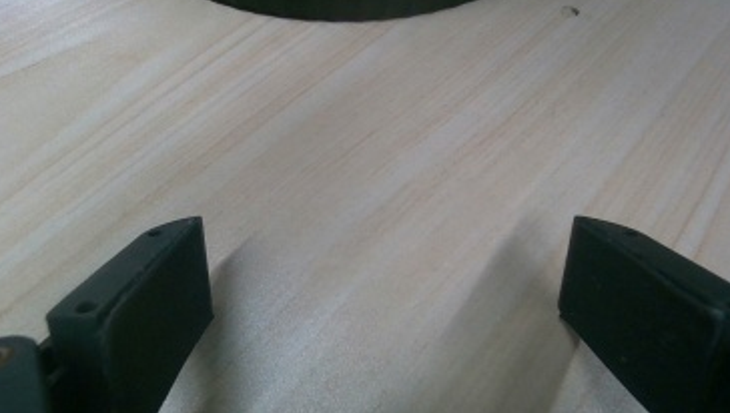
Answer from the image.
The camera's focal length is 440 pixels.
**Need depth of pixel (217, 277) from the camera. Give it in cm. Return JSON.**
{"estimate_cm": 10.2}

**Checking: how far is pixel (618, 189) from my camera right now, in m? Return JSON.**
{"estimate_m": 0.121}

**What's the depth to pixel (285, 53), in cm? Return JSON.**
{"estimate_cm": 14.0}

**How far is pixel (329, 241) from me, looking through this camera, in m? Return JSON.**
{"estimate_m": 0.108}

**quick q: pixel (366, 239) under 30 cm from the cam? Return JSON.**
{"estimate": true}

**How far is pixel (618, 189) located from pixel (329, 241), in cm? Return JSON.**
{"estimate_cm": 7.9}

